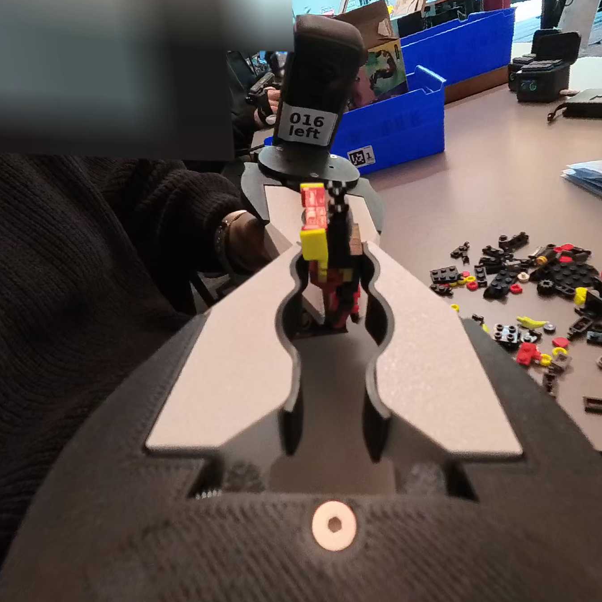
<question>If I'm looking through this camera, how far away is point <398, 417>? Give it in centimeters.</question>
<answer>6.9 cm.</answer>
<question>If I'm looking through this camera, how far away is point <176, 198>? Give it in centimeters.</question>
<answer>37.3 cm.</answer>
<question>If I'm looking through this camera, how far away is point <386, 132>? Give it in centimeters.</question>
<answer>52.4 cm.</answer>
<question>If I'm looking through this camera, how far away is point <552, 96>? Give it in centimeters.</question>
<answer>53.9 cm.</answer>
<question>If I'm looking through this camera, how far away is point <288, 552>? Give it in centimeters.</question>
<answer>5.0 cm.</answer>
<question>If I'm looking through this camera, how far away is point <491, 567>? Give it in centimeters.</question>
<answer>4.6 cm.</answer>
